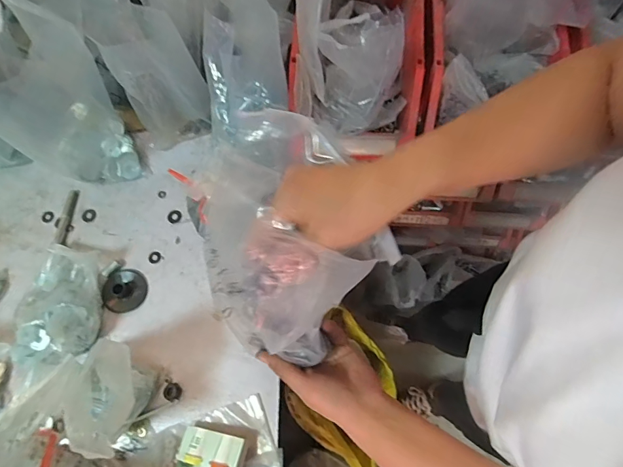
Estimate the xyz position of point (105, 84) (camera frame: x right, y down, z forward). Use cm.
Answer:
(-38.3, -27.8, 73.6)

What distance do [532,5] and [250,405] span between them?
71.5cm

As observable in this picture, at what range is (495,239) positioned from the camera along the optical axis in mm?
1320

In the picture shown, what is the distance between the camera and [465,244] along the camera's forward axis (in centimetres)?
133.1

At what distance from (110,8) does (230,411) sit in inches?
26.07

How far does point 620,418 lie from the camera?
21.4cm

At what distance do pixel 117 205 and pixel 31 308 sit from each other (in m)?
0.22

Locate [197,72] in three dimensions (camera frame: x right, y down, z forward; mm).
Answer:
(-188, -266, 652)

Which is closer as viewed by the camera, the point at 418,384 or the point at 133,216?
the point at 133,216

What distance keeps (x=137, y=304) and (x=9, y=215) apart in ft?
1.07

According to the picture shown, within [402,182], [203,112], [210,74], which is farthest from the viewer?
[203,112]

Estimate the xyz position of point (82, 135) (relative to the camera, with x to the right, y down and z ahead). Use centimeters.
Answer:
(-43.7, -18.7, 75.6)

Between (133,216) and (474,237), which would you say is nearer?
(133,216)

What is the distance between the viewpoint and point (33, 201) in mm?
761

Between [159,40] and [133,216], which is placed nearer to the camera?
[159,40]

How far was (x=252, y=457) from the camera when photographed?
0.60 meters

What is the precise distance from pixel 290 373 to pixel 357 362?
0.08 metres

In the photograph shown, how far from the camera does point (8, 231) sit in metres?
0.75

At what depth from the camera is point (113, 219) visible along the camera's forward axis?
29.10 inches

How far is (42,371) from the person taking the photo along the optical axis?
648 mm

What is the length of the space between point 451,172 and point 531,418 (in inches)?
7.18

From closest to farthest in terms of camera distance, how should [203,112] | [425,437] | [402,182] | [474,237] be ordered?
[402,182]
[425,437]
[203,112]
[474,237]

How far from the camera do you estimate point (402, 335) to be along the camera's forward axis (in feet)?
3.58
